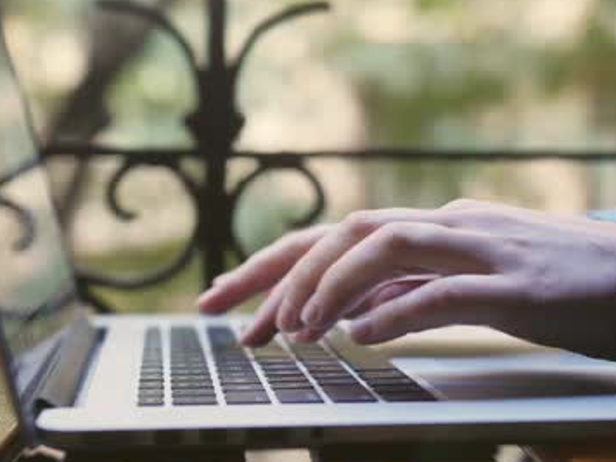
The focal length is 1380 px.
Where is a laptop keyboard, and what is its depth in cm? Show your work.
Pixel: (265, 371)
Edge pixels: (141, 364), (435, 398)
Apparent size = √((435 − 141)² + (398 − 364)²) = 296 px
True size ≈ 9.7 cm
Distance = focal length × true size / apparent size = 1380 × 9.7 / 296 = 45.2 cm
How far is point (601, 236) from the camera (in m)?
0.438
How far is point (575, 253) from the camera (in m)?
0.432
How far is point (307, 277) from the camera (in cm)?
46.3
